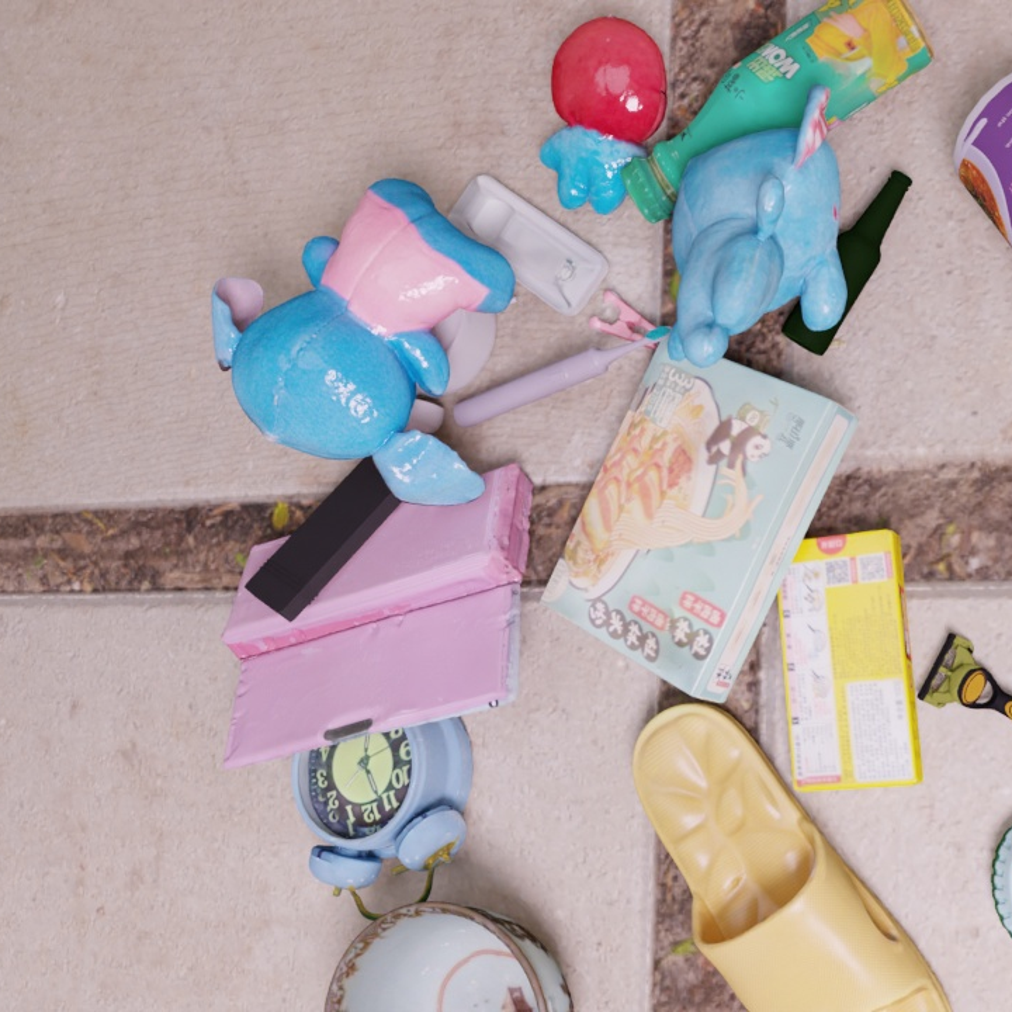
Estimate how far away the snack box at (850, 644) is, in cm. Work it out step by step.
Edge pixels: (833, 534), (858, 787)
True span across the view ≈ 15.3 cm
Span in pixels = sqrt((858 - 833)^2 + (787 - 534)^2) = 254 px
Focal length ≈ 1290 px
Distance from the camera = focal length * true span / span in pixels = 1290 * 15.3 / 254 = 77.7 cm
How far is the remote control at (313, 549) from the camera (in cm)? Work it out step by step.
Edge pixels: (382, 476), (263, 604)
True span across the view ≈ 12.0 cm
Span in pixels = sqrt((382 - 263)^2 + (604 - 476)^2) = 175 px
Distance from the camera = focal length * true span / span in pixels = 1290 * 12.0 / 175 = 88.5 cm
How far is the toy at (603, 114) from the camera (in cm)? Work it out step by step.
Edge pixels: (622, 18), (597, 213)
True span across the view ≈ 13.5 cm
Span in pixels = sqrt((622 - 597)^2 + (213 - 18)^2) = 197 px
Distance from the camera = focal length * true span / span in pixels = 1290 * 13.5 / 197 = 88.4 cm
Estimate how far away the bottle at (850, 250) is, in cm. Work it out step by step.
Edge pixels: (904, 173), (800, 347)
True span across the view ≈ 12.8 cm
Span in pixels = sqrt((904 - 800)^2 + (347 - 173)^2) = 203 px
Distance from the camera = focal length * true span / span in pixels = 1290 * 12.8 / 203 = 81.3 cm
